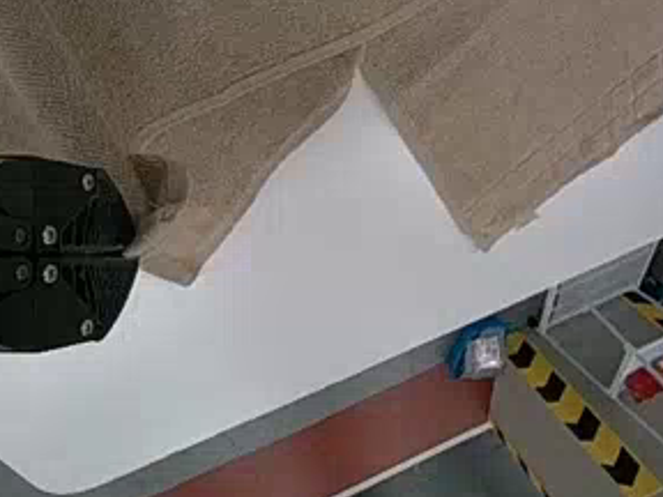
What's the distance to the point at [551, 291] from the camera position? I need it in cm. 217.1 centimeters
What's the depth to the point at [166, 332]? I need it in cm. 39.7 centimeters
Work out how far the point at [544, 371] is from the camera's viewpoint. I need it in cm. 225.3 centimeters
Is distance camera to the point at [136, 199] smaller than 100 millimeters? no
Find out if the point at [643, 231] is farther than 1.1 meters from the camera no
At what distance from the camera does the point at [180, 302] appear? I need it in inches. 15.2 inches
